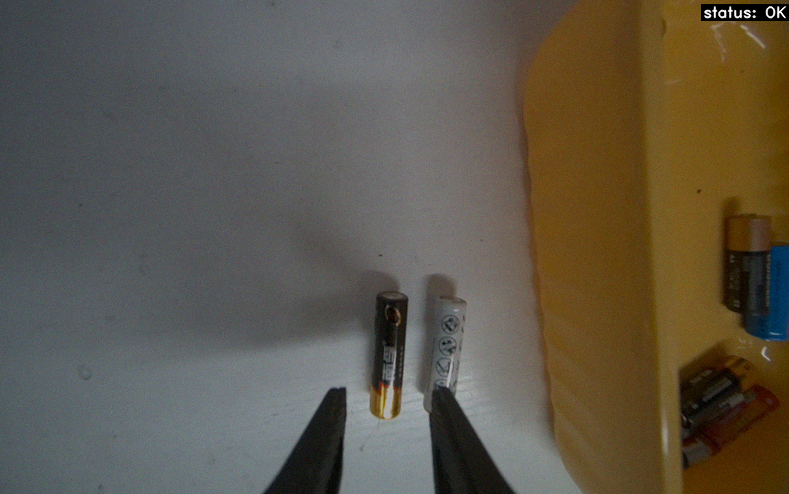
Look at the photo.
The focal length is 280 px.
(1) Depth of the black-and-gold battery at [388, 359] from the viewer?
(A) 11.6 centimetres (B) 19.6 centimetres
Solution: (A) 11.6 centimetres
